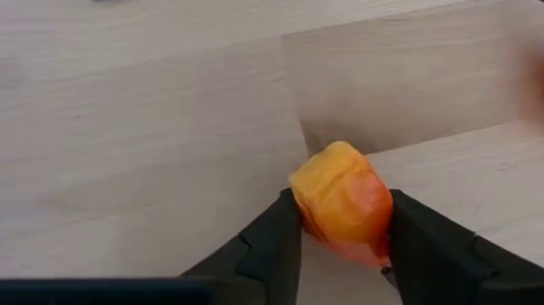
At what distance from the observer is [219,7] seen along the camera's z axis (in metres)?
0.131

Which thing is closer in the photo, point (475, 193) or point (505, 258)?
point (505, 258)

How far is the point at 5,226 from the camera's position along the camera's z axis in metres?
0.117

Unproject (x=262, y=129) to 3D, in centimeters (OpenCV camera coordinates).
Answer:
(-0.3, -0.8, 12.2)

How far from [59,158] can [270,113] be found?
2.70 inches

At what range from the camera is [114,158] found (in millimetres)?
121

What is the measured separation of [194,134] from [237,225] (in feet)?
0.108

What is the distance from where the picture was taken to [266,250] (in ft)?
0.223

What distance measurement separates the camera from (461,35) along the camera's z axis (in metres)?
0.126

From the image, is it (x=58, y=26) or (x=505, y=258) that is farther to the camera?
(x=58, y=26)

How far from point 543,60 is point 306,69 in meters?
0.090

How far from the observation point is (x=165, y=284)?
0.036 metres

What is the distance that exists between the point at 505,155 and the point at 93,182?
13.8 cm

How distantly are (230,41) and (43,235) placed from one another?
85 millimetres

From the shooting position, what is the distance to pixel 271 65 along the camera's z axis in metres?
0.127

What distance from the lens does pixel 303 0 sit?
131 mm

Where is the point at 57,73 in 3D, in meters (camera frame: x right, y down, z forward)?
(-0.071, -0.027, 0.126)

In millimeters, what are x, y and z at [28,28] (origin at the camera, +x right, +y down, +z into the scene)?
(-83, -43, 129)

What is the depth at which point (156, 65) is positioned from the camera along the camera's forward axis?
4.99 inches

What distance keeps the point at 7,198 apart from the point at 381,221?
11.3 centimetres

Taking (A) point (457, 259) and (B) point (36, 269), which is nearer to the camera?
(A) point (457, 259)
